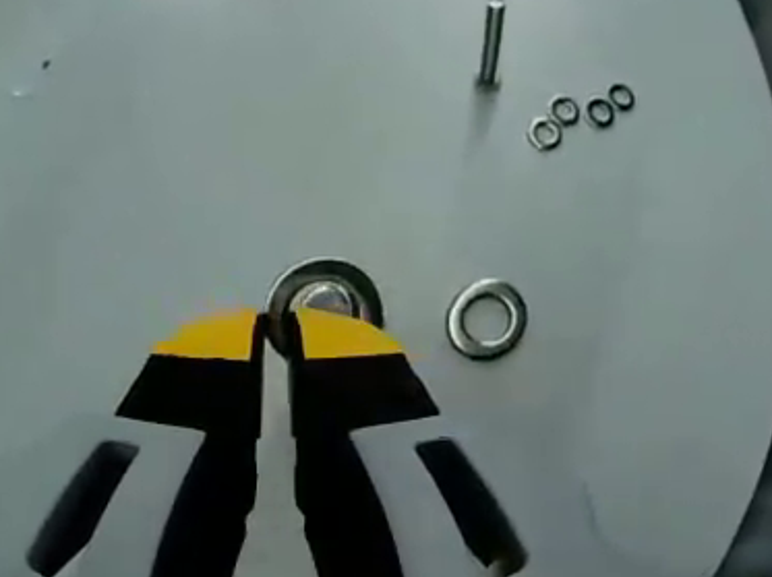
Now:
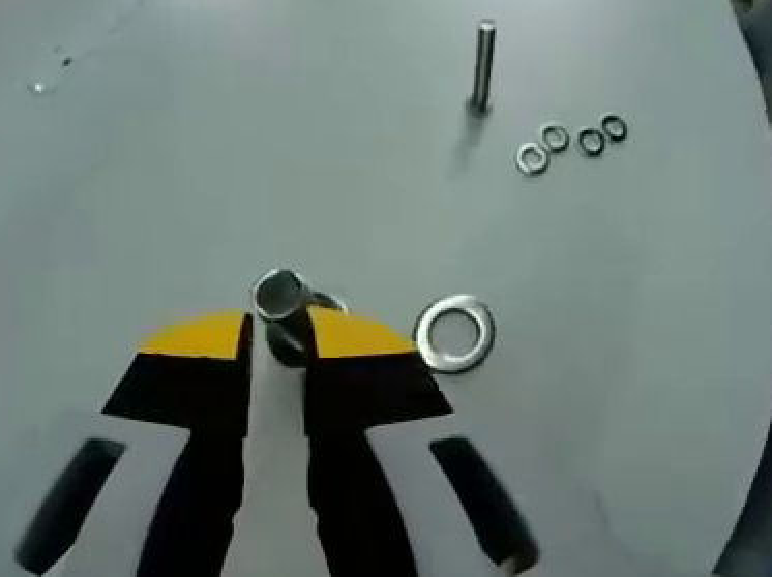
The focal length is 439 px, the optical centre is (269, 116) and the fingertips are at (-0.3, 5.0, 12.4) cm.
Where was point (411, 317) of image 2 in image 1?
[442, 304]
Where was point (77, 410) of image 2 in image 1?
[90, 413]
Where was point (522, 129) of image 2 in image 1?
[532, 102]
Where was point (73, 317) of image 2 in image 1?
[81, 326]
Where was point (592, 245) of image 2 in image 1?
[610, 218]
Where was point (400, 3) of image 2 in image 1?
out of view
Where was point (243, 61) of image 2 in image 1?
[233, 48]
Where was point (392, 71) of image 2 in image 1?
[390, 49]
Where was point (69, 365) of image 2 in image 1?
[80, 369]
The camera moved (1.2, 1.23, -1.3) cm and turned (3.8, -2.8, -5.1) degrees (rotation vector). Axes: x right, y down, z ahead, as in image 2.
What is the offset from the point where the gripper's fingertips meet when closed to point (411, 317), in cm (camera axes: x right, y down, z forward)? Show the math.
Same point in image 1: (442, 304)
Lens distortion: too large to triangulate
Depth ≈ 17.3 cm
Right of the camera ≈ 6.3 cm
Down from the camera ≈ 8.9 cm
Offset = (right, down, depth) − fingertips = (6.3, 8.9, 17.3) − (-0.3, 5.0, 12.4) = (6.6, 3.9, 4.9) cm
Is that point where the fingertips would close? no
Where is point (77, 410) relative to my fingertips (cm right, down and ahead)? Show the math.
Same point in image 1: (90, 413)
Lens distortion: too large to triangulate
Depth ≈ 17.4 cm
Right of the camera ≈ -10.0 cm
Down from the camera ≈ 15.3 cm
Offset = (right, down, depth) − fingertips = (-10.0, 15.3, 17.4) − (-0.3, 5.0, 12.4) = (-9.7, 10.3, 5.0) cm
Is that point where the fingertips would close? no
